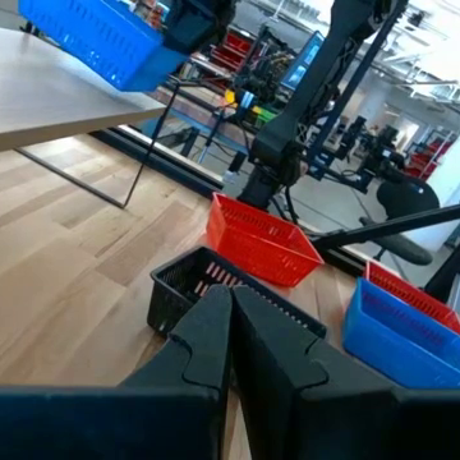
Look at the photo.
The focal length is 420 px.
As viewed by the camera, the red basket at (261,242) sits, relative to the gripper fingers, on the right.
The gripper lines up with the black basket at (184,279) by moving to the left.
If the robot picked up the red basket at (261,242), it would carry it to the blue basket at (96,30) by moving it to the left in the frame.
